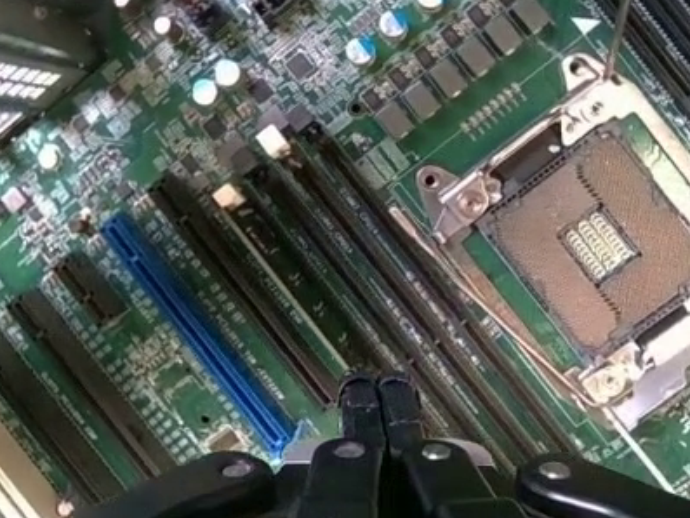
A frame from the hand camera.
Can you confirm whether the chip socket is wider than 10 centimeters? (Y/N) N
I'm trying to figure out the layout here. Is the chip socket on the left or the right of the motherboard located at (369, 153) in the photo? right
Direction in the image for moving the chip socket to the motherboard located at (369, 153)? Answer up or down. up
